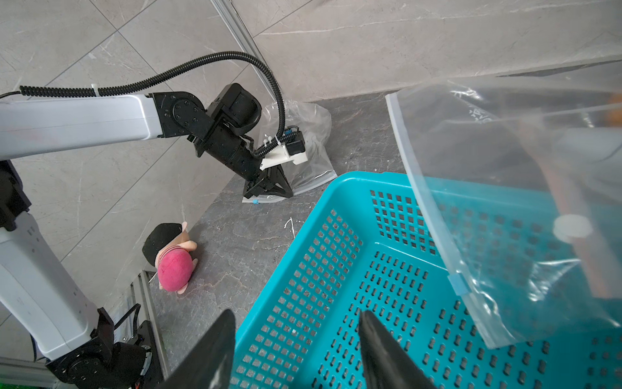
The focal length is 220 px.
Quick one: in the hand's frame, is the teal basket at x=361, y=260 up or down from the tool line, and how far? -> The gripper should go 12.9 cm down.
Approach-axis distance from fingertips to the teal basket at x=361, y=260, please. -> It's 17.8 cm.
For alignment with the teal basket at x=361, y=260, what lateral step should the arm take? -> Estimate: 8.6 cm right.
